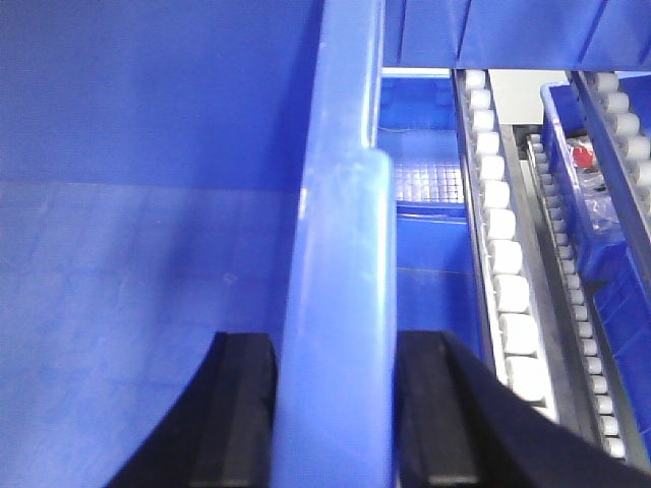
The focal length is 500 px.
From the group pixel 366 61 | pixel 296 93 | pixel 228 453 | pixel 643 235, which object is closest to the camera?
pixel 228 453

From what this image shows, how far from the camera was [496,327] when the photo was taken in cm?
39.2

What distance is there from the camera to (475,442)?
7.9 centimetres

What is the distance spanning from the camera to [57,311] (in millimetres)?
291

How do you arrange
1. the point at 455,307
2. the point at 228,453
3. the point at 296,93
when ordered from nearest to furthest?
the point at 228,453
the point at 296,93
the point at 455,307

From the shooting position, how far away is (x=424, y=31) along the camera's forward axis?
20.91 inches

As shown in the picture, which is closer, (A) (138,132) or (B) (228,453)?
(B) (228,453)

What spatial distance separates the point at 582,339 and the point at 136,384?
83.6cm

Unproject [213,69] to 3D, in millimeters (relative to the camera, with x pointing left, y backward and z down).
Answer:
(53, -242, -75)

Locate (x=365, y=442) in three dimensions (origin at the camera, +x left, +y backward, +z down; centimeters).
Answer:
(-0.7, -8.8, 3.8)

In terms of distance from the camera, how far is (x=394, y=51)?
0.549m

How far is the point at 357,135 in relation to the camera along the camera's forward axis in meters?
0.128

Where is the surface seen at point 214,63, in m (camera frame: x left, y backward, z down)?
(0.052, -0.238, -0.077)

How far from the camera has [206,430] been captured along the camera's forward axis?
7.9 centimetres

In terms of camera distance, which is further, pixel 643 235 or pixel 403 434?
pixel 643 235

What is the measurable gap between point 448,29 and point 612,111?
0.641 feet

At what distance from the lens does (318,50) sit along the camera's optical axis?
149 millimetres

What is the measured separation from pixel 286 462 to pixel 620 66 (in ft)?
1.973

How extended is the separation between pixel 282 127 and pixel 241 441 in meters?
0.216

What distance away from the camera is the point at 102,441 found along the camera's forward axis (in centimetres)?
25.5

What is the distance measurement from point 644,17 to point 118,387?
1.875 feet

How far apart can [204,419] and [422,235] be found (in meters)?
0.846
